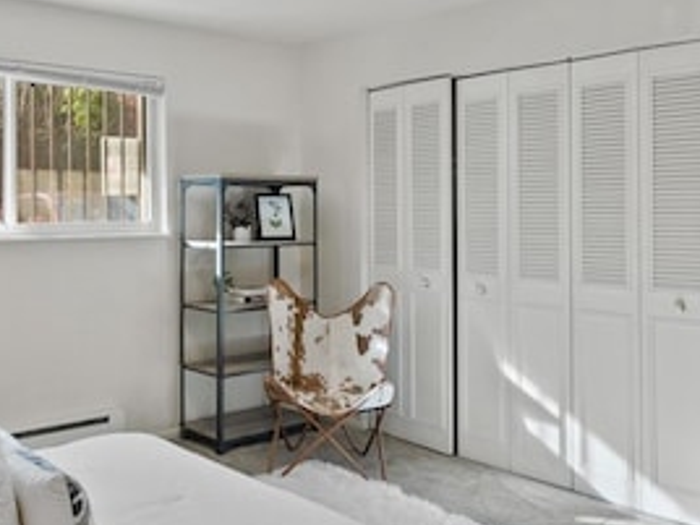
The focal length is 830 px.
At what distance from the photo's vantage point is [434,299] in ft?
16.4

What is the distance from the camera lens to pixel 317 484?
4.26m

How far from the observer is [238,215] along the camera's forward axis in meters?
5.07

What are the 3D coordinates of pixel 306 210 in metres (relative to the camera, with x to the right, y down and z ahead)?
(-0.30, -0.35, 5.56)

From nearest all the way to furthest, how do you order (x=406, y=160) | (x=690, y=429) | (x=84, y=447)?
(x=84, y=447), (x=690, y=429), (x=406, y=160)

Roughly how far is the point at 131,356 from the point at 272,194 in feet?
4.47

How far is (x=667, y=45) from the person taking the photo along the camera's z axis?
409 centimetres

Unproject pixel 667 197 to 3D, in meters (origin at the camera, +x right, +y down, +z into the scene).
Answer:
(1.38, -0.32, 4.17)

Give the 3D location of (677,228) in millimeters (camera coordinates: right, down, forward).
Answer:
(1415, -175, 4157)

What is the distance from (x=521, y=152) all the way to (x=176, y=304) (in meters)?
2.09

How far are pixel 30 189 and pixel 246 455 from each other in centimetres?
190

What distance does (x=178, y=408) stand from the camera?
4.95 meters

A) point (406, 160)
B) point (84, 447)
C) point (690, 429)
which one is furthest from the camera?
point (406, 160)

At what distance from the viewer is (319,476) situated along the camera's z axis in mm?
4373

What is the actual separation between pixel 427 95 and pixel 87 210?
2063mm

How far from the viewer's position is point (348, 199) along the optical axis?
17.7 feet

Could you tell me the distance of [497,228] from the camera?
15.5 ft

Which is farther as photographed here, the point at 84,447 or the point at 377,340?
the point at 377,340

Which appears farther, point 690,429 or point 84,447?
point 690,429

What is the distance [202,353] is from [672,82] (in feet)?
9.43

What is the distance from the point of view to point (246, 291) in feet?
16.9

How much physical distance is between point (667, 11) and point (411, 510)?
2.51 metres
